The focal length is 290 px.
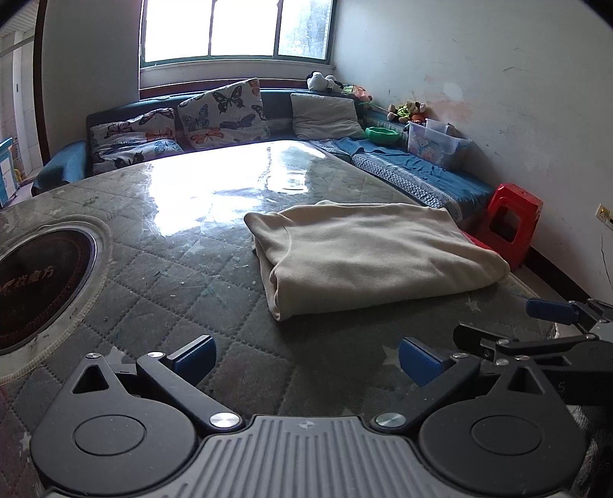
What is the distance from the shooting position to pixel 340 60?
2461 mm

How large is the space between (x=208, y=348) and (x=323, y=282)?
11.1 centimetres

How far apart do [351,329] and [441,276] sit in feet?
0.352

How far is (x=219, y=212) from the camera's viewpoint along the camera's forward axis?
0.357 m

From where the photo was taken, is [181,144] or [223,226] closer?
[223,226]

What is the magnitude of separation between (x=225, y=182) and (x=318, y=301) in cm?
31.7

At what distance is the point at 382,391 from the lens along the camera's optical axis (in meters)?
0.184

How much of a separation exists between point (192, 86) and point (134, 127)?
77.1 cm

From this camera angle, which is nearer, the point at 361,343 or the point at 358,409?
the point at 358,409

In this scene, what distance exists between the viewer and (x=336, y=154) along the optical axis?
1.689 m

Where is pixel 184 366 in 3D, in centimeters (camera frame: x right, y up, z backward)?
(-5.1, -4.0, -10.5)

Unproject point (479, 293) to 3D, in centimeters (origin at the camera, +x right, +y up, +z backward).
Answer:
(19.5, -2.6, -27.9)

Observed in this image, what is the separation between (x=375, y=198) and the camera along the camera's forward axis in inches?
17.14

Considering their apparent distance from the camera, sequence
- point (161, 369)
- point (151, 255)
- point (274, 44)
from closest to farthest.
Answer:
point (161, 369) < point (151, 255) < point (274, 44)

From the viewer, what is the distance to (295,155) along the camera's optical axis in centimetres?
58.3

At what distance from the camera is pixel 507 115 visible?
1312mm

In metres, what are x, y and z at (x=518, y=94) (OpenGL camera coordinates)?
(1.355, 1.131, -1.171)

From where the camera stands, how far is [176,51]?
1847 millimetres

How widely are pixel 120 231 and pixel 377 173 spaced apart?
5.063 ft

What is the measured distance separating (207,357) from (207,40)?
3001mm

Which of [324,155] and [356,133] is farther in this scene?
[356,133]

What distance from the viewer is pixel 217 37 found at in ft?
6.370

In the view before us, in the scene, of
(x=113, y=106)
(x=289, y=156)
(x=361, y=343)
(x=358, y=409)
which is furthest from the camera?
(x=113, y=106)
